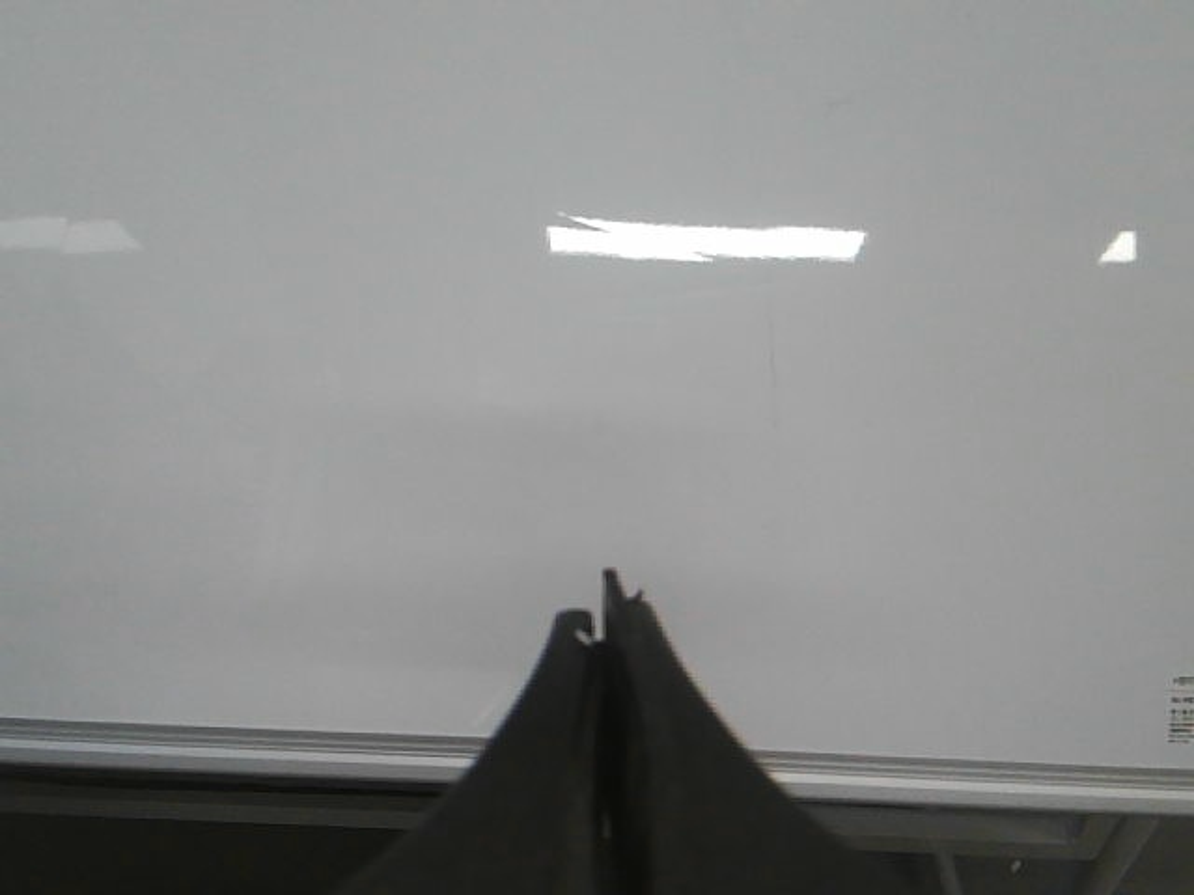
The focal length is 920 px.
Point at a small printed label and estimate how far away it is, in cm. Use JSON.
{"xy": [1181, 707], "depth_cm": 37.6}
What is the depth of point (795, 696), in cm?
37.9
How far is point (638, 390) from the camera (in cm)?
34.9
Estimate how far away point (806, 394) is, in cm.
34.9
